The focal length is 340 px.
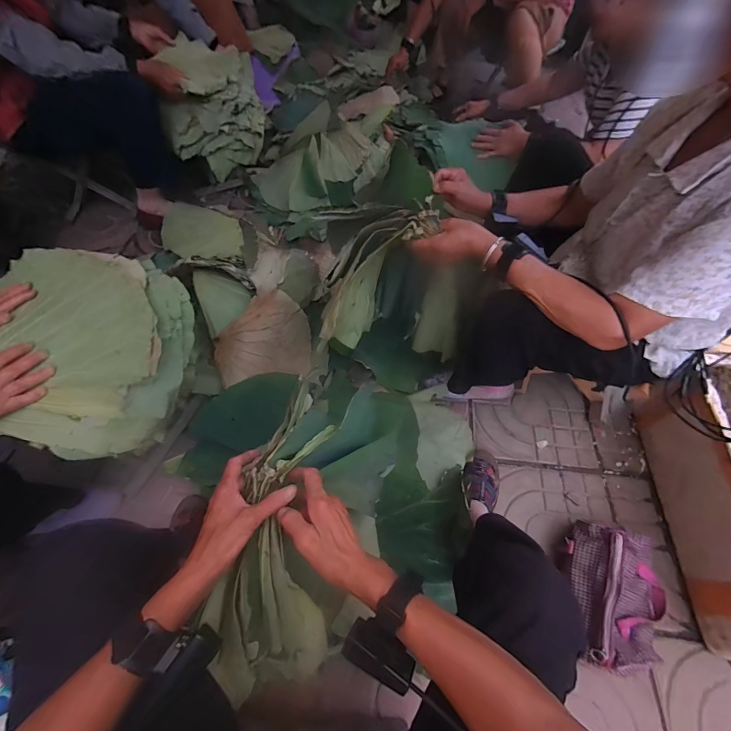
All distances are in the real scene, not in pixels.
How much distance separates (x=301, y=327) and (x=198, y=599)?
0.69 metres

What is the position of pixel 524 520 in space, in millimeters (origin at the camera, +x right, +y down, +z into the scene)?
(358, 349, 774)

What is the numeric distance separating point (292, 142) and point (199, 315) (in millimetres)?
901

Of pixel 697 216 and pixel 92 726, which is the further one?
pixel 697 216

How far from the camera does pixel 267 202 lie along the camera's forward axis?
133.6cm

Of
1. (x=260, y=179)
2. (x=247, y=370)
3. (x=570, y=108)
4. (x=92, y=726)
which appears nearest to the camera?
(x=92, y=726)

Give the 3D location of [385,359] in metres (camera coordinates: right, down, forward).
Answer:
(0.056, -0.017, 0.943)

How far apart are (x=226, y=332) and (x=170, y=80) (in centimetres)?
85.3

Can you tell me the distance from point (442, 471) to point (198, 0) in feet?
6.29

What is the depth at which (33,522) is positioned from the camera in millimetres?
642

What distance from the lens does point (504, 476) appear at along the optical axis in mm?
826

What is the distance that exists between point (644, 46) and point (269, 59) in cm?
154.5

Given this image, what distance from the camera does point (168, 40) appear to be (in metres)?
1.18

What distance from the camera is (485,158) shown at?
1089 millimetres

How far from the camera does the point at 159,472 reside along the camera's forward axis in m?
0.85

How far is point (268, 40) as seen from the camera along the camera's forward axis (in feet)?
5.22

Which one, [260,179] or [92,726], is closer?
[92,726]

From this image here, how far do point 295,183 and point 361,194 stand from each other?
0.838 feet

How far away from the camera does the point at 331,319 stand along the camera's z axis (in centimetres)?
63.6

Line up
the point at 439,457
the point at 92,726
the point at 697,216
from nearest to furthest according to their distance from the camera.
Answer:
the point at 92,726 < the point at 697,216 < the point at 439,457

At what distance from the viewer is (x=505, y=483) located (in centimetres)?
81.6

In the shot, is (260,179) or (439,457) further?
(260,179)

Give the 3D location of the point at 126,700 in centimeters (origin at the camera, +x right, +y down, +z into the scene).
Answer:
(-20.9, 29.5, 30.3)
